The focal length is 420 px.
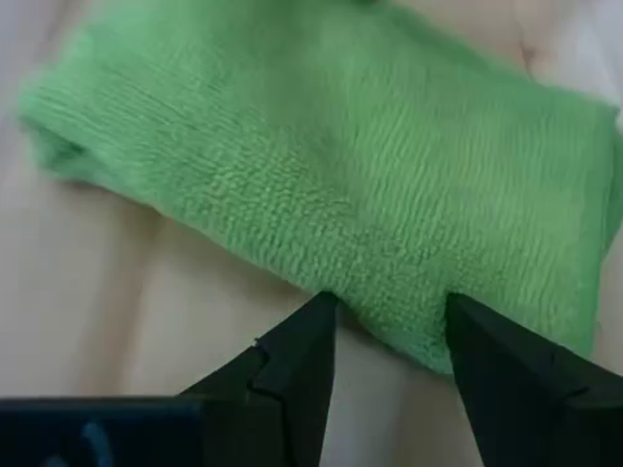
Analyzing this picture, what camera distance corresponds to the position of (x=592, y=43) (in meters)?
0.193

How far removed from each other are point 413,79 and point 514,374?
0.323ft

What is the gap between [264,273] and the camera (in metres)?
0.115

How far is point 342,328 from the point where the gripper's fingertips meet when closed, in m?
0.014

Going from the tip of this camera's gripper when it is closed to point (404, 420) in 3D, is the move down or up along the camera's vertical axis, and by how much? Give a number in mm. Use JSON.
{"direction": "down", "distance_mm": 26}

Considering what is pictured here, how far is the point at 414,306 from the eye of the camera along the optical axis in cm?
10.5

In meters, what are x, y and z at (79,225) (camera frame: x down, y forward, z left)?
(-0.002, 0.115, 0.059)

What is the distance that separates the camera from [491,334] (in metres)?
0.076

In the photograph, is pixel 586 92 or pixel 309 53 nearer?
pixel 309 53

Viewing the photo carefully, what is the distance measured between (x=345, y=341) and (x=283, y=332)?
33 millimetres

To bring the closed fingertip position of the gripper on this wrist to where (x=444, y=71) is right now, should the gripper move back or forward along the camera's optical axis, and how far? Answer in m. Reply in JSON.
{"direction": "forward", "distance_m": 0.030}

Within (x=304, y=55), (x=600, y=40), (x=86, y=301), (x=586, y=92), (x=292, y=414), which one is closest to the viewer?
(x=292, y=414)

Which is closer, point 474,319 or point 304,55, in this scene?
point 474,319

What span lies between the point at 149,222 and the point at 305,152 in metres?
0.046

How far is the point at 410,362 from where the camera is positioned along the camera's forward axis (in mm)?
108

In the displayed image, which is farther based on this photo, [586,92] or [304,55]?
[586,92]

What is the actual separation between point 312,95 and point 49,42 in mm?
88

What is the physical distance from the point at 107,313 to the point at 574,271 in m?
0.125

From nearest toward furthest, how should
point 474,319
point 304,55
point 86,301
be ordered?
point 474,319 → point 86,301 → point 304,55

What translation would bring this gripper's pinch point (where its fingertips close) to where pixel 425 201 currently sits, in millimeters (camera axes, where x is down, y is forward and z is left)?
(-29, 6, -10)

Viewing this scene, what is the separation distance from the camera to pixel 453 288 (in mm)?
107

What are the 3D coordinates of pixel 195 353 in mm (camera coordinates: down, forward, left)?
(29, 103, 27)

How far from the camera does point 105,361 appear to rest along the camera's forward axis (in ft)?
0.328

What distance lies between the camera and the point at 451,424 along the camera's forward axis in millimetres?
102

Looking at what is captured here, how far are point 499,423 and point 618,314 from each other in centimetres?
8.2

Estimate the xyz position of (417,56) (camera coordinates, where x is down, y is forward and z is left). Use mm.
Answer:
(-59, 138, -36)

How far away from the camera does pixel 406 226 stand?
0.110 m
